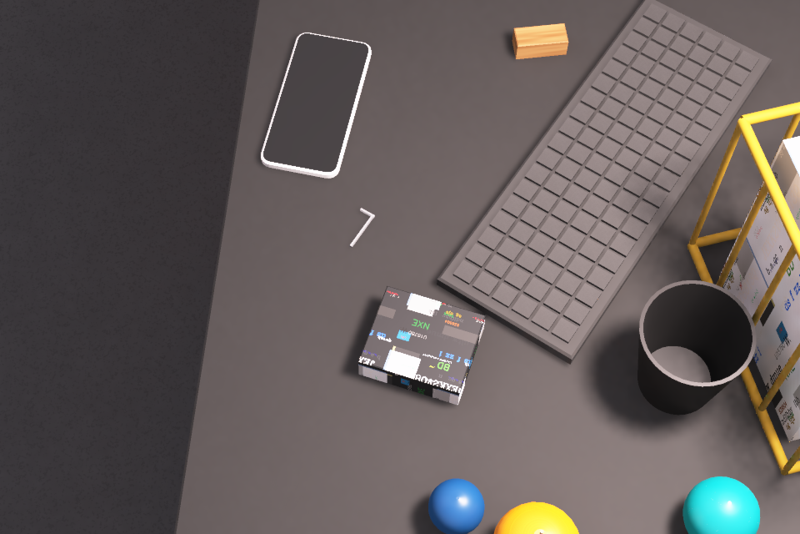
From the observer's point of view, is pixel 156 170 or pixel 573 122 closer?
pixel 573 122

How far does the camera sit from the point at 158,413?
1841 mm

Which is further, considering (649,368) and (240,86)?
(240,86)

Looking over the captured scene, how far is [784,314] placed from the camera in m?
1.038

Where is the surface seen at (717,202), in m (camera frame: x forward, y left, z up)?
(1.190, -0.275, 0.056)

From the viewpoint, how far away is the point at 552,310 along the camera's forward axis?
112.5 cm

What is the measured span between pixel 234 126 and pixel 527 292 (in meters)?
1.015

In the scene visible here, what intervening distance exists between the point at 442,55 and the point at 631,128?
0.187 m

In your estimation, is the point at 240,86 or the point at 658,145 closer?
the point at 658,145

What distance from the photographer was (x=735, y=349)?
3.485 feet

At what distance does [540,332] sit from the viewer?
1.116m

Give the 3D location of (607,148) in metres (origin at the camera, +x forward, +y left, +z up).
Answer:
(1.195, -0.181, 0.103)

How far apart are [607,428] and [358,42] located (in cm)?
42.4

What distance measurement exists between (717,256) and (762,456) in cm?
17.9

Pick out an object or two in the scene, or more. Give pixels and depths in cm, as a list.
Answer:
- block (540, 41): 124.3 cm
- ball (721, 508): 100.6 cm

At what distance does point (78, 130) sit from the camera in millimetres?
2048

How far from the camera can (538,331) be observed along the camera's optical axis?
43.96 inches

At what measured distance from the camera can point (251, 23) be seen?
2141 mm
